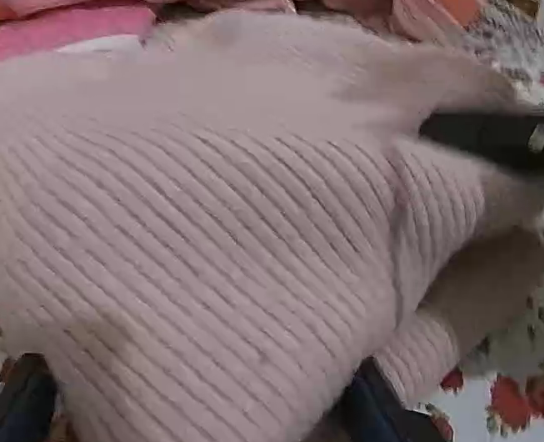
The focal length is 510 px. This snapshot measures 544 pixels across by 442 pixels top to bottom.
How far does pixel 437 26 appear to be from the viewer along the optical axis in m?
0.530

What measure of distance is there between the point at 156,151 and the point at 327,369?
0.062 metres

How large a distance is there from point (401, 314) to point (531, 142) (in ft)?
0.196

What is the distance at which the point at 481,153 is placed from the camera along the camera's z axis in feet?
0.453

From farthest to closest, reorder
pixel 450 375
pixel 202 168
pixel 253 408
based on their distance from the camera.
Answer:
pixel 450 375 → pixel 202 168 → pixel 253 408

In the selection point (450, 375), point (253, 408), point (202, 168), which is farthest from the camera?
point (450, 375)

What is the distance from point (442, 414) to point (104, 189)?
11.5 centimetres

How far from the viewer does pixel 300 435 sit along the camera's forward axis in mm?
99

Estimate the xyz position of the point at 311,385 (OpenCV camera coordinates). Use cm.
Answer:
(0.9, 3.3, 9.9)

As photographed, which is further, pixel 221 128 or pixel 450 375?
pixel 450 375

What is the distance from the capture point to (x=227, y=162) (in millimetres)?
112

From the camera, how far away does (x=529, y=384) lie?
0.157m

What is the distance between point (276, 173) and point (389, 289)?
0.038 metres

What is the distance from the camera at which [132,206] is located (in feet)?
0.359

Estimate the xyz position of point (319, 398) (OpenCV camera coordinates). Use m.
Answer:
(0.010, 0.036, 0.101)

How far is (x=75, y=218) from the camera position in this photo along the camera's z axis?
111mm

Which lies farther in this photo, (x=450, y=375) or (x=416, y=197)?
(x=450, y=375)

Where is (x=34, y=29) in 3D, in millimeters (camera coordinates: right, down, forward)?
(-195, -164, 377)

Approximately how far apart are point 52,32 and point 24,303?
34.9 cm

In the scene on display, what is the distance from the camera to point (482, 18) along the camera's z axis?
649 mm

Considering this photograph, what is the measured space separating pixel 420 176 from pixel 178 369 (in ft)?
0.232

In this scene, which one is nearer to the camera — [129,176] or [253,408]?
[253,408]

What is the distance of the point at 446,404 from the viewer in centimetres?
14.5
